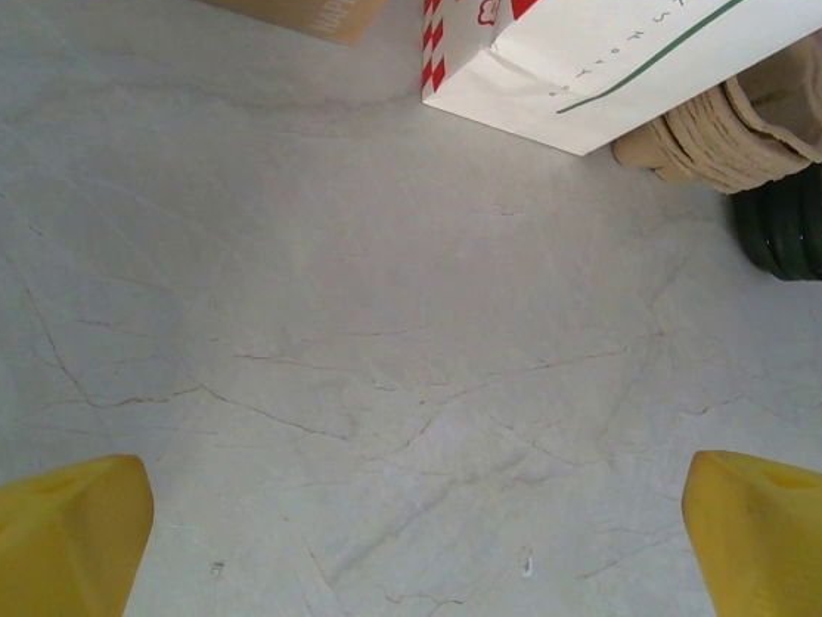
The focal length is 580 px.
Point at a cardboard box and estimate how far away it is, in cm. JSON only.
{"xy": [577, 22], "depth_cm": 23.1}
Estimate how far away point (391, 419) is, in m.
0.242
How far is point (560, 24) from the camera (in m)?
0.233
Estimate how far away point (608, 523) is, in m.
0.287
